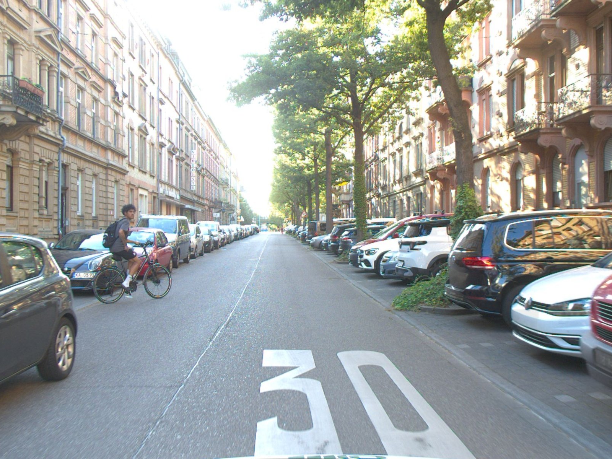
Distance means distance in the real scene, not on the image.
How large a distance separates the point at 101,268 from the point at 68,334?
22.1 feet

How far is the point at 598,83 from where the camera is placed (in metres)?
20.8

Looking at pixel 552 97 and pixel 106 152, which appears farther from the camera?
pixel 106 152

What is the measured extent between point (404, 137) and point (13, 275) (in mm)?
46806

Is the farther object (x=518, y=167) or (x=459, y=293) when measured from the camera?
(x=518, y=167)

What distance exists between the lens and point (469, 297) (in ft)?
29.7

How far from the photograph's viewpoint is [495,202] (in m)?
29.5

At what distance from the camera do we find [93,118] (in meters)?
31.4

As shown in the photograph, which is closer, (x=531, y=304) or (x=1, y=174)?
(x=531, y=304)

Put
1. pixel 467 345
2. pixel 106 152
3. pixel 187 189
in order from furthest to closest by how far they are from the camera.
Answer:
pixel 187 189 → pixel 106 152 → pixel 467 345

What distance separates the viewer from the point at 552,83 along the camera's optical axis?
24432 mm

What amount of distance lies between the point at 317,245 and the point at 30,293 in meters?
33.3

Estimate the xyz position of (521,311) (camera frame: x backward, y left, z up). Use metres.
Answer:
(-7.24, -2.53, -0.92)

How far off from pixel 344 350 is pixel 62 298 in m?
3.37

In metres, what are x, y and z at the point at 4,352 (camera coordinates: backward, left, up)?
(-5.03, 2.46, -0.95)

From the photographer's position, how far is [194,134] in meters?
70.6

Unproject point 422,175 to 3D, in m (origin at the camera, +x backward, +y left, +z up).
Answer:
(-44.53, -8.38, 3.69)

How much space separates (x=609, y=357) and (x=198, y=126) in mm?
73293

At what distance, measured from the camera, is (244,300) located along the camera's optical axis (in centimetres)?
1279

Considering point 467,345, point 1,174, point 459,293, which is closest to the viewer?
point 467,345

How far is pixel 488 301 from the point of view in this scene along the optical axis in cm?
883

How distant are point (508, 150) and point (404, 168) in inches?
923

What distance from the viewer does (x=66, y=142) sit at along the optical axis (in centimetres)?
2598
